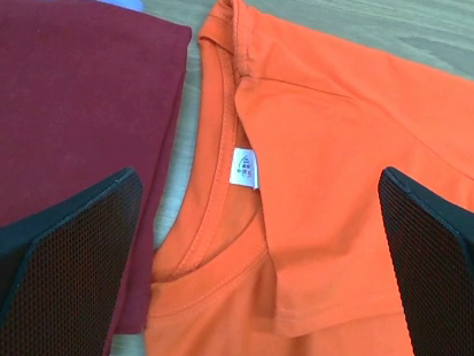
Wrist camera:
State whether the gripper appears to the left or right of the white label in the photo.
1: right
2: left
1
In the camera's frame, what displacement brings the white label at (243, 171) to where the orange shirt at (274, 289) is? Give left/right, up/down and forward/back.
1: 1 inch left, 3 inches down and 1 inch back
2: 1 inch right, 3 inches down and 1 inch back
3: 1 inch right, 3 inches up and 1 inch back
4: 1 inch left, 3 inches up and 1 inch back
2
